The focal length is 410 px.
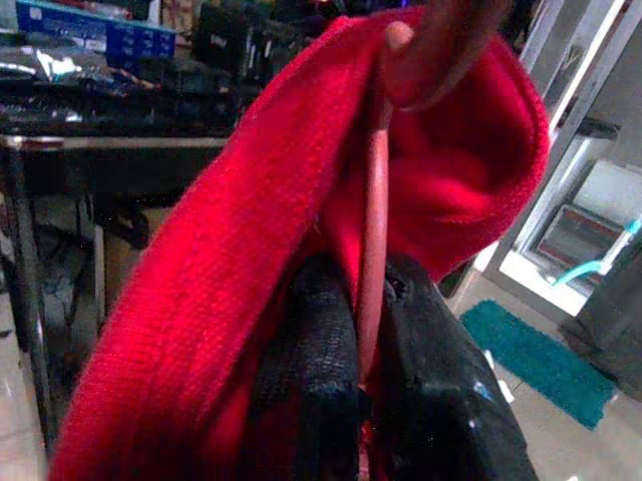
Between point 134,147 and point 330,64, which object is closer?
point 330,64

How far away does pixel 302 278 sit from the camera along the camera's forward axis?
7.6 cm

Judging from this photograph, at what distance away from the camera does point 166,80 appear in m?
0.66

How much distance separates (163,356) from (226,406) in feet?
0.04

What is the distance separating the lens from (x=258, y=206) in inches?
2.59

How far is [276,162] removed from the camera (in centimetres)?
6.7

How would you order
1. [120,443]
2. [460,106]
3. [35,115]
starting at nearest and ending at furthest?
[120,443] → [460,106] → [35,115]

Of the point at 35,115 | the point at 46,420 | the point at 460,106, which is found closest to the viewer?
the point at 460,106

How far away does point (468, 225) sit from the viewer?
0.09m

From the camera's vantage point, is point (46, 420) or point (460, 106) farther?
point (46, 420)

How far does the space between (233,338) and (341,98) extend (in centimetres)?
4.3

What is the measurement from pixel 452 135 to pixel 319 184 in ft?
0.12

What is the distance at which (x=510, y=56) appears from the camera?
75mm

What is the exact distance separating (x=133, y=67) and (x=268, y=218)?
77.8cm

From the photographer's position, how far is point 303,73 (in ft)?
0.23

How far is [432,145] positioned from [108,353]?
2.88 inches

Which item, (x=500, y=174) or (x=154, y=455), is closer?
(x=154, y=455)

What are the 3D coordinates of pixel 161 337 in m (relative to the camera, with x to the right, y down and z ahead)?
(-0.024, 0.014, 0.061)

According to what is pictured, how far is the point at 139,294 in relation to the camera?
0.06 meters

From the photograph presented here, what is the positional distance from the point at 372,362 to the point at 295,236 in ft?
0.08

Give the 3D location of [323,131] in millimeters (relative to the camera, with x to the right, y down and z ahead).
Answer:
(0, -18, 68)

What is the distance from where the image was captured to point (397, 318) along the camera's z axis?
0.216 feet

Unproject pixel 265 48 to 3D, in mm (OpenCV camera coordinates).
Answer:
(-116, -389, 816)
